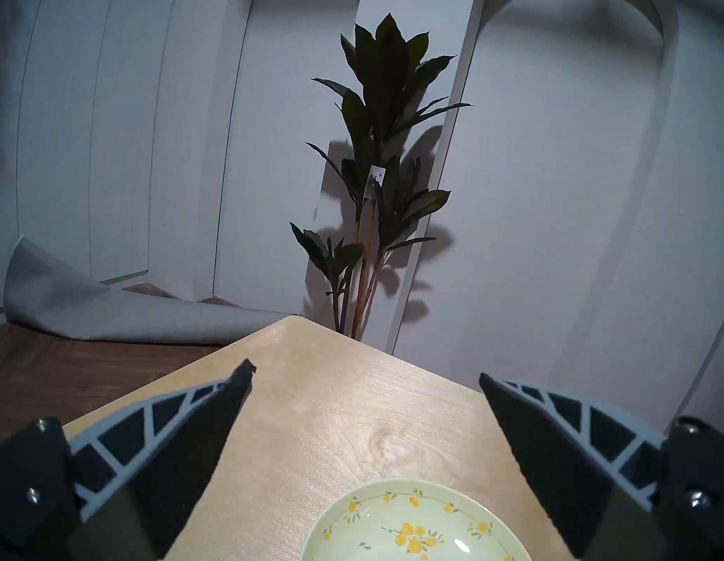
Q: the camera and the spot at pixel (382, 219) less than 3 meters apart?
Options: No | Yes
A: Yes
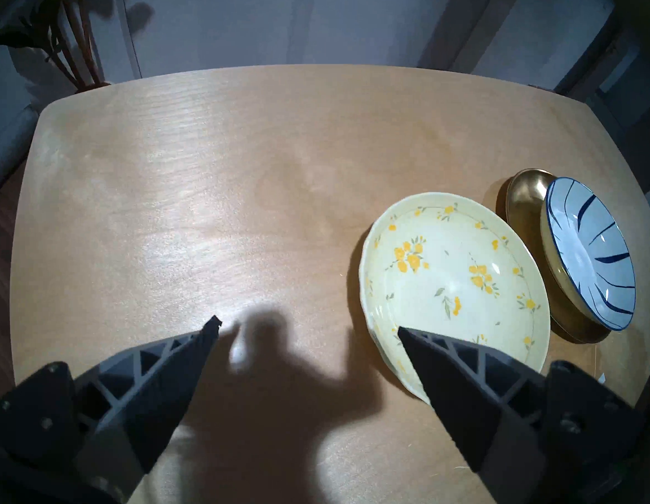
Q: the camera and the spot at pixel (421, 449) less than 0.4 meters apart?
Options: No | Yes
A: Yes
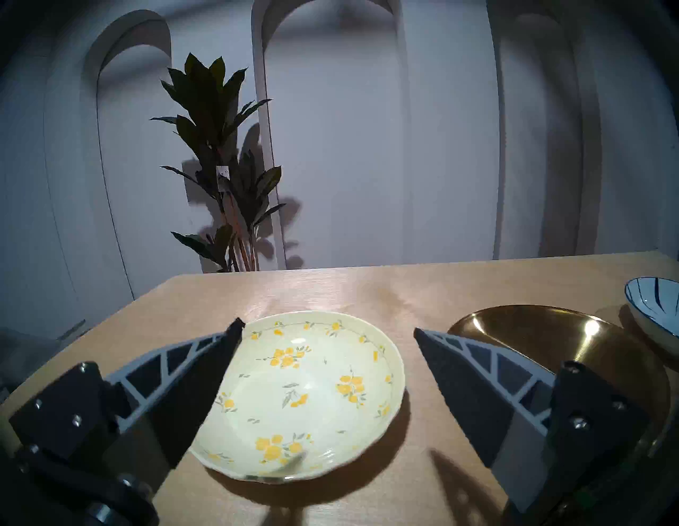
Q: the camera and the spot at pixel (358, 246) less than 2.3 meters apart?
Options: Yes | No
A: Yes
